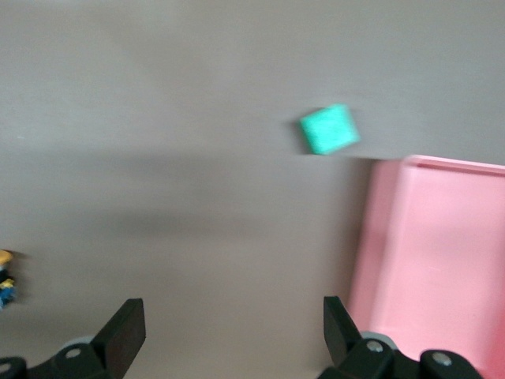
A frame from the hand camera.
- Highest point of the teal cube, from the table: 0.05 meters.
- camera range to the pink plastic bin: 0.45 meters.
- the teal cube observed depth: 0.37 meters.
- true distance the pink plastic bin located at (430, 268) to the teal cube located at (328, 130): 0.27 meters.
